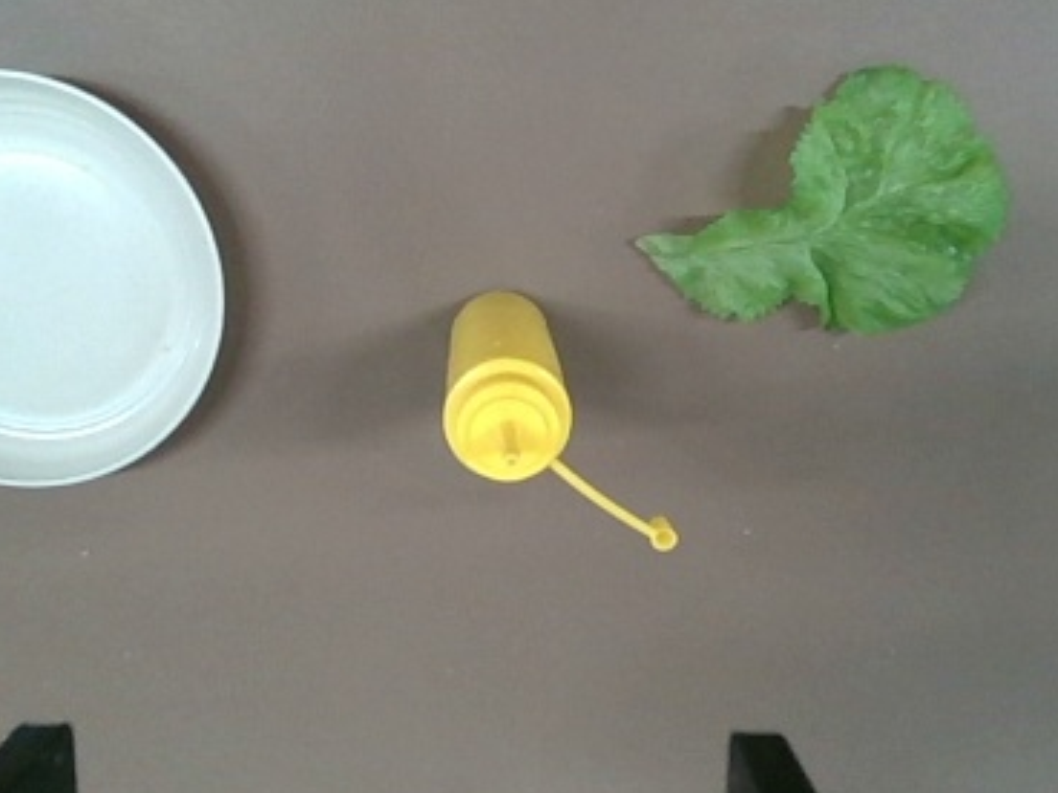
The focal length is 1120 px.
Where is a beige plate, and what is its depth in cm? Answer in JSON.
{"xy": [12, 277], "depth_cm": 53.3}
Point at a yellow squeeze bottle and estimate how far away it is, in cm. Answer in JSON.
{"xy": [507, 383], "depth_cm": 40.5}
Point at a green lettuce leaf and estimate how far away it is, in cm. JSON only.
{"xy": [855, 208], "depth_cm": 52.1}
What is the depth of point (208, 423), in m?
0.56
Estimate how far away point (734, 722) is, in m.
0.60
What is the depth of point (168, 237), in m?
0.52
